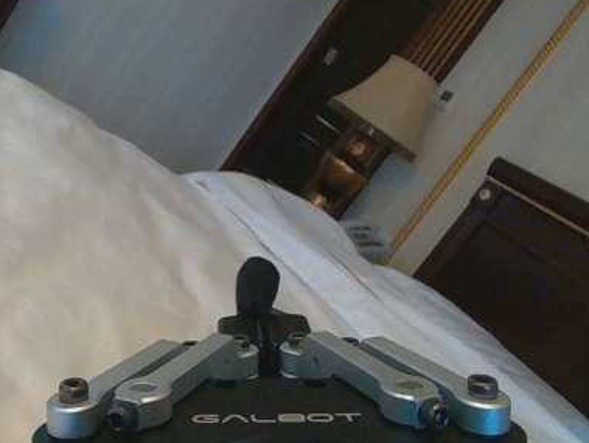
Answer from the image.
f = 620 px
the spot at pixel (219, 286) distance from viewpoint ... 3 ft.
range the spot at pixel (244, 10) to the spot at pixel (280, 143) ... 3 ft.
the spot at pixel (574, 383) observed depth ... 6 ft.
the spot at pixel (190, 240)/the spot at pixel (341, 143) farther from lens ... The spot at pixel (341, 143).
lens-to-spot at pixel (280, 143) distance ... 12 ft.
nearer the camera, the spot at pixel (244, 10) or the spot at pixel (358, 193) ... The spot at pixel (358, 193).
